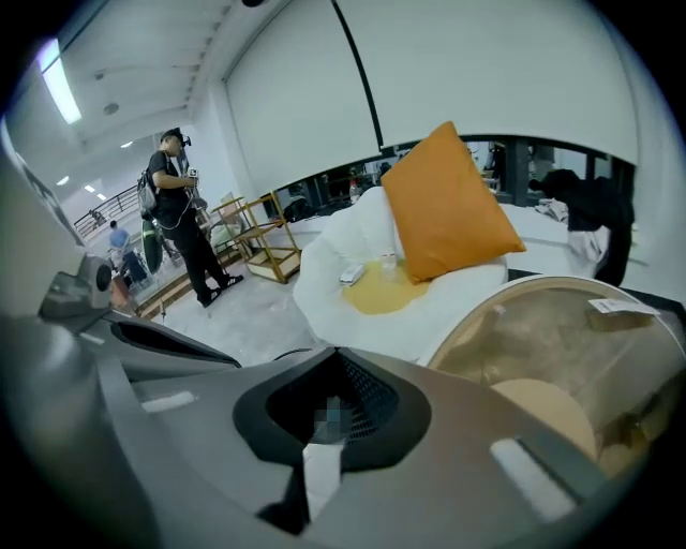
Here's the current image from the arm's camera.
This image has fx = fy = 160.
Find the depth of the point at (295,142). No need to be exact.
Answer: 1.20 meters
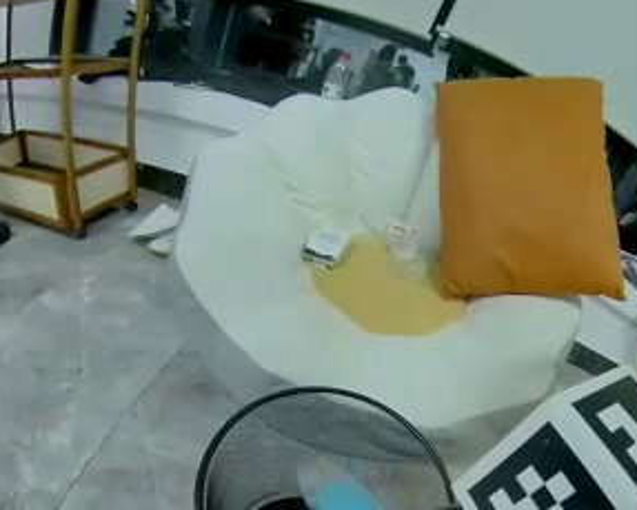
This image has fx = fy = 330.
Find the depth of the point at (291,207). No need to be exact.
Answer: 0.74 meters
